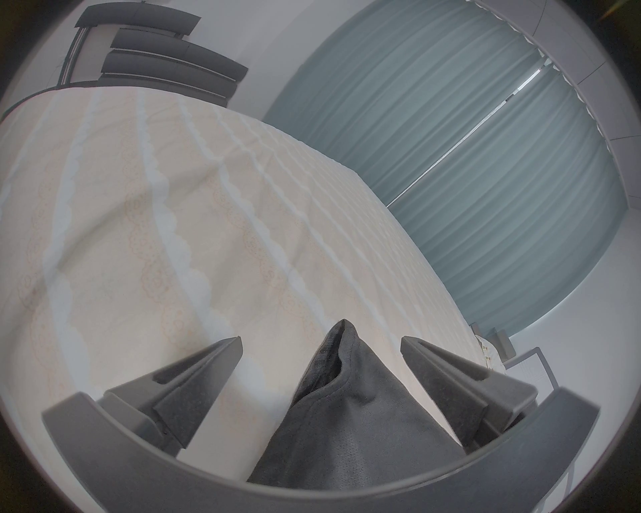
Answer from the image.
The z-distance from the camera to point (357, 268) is 24 cm.
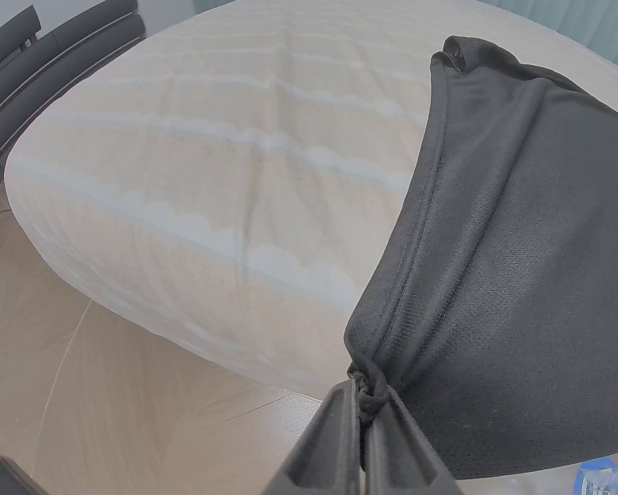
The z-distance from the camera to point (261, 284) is 12 cm.
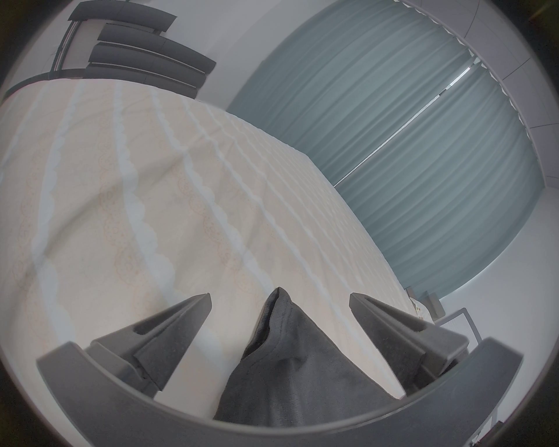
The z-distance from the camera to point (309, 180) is 56 cm.
